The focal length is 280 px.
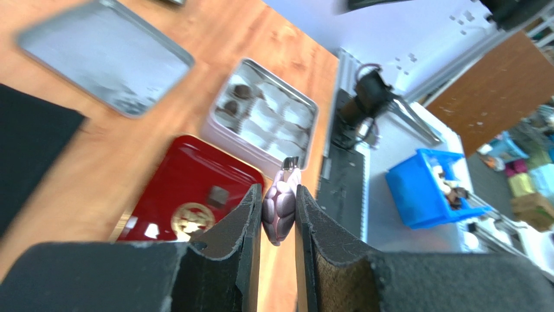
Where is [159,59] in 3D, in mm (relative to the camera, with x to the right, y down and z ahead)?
(-212, -172, 486)

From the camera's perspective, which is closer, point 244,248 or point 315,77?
point 244,248

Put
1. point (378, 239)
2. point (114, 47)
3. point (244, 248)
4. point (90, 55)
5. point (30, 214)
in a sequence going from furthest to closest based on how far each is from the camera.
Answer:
point (378, 239) → point (114, 47) → point (90, 55) → point (30, 214) → point (244, 248)

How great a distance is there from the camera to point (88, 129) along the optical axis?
0.372m

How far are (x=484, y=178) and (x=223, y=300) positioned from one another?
3860mm

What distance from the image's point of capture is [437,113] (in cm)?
234.2

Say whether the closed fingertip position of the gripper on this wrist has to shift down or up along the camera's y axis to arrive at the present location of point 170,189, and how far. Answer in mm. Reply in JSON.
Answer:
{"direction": "down", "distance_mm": 24}

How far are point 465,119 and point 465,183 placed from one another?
1.787 meters

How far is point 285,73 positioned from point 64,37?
417 millimetres

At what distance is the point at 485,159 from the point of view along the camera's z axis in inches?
133.45

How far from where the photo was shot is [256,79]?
0.557m

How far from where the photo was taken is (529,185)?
323.2 centimetres

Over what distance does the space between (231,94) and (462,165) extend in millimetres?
856

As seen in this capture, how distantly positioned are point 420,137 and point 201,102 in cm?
70.0

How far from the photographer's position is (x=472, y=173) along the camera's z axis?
3.017 m

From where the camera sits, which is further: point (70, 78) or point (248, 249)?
point (70, 78)

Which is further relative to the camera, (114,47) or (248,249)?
(114,47)

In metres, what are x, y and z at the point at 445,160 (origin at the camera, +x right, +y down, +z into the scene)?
(0.419, 0.006, 0.711)

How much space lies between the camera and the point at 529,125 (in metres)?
3.318

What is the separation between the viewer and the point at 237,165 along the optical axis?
463 mm

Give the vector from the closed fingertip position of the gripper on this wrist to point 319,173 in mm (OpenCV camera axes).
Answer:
(79, 10, 422)

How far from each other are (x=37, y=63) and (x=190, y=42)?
0.250m

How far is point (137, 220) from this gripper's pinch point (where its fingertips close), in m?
0.278

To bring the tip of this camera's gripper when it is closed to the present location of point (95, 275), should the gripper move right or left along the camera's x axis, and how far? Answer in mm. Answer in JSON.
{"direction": "left", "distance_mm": 20}

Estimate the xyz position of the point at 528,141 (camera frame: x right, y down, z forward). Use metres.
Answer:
(3.014, -0.205, 3.383)

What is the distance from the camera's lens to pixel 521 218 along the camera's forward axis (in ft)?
10.175

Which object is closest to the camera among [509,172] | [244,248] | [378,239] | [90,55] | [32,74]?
[244,248]
